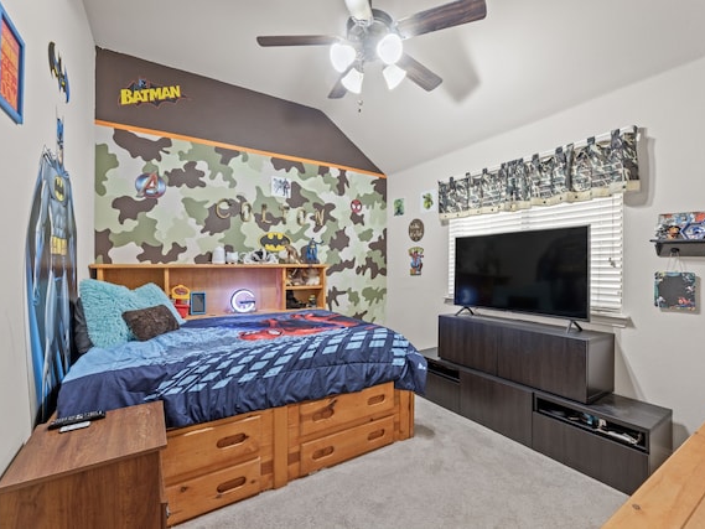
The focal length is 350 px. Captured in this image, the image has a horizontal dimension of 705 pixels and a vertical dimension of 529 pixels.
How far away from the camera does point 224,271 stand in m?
3.57

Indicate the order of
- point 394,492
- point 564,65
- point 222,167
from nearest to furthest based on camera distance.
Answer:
point 394,492 → point 564,65 → point 222,167

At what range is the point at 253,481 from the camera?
1.93 m

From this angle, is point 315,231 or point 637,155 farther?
point 315,231

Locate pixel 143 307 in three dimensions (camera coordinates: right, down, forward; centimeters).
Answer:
(-139, 29, 239)

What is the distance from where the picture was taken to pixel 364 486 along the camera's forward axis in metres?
2.02

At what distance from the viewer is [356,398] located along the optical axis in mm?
2280

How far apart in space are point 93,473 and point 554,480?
232 cm

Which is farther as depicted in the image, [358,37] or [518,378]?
[518,378]

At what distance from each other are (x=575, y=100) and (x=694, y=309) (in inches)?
65.4

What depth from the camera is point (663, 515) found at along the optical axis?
858mm

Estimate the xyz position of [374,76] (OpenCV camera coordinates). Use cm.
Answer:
(21, -174, 324)

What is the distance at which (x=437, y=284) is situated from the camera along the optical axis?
390 cm

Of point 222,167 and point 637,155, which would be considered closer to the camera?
point 637,155

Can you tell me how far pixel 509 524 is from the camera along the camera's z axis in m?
1.72

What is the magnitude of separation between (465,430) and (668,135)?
8.01 feet

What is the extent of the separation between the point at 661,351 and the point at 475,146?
89.1 inches

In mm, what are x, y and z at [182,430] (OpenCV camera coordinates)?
(-825, 809, 1745)

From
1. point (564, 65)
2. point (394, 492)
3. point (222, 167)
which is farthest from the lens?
point (222, 167)

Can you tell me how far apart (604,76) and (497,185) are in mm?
1073

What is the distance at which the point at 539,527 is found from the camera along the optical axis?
170 cm

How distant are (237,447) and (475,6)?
256cm

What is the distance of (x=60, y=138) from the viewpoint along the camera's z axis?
188cm
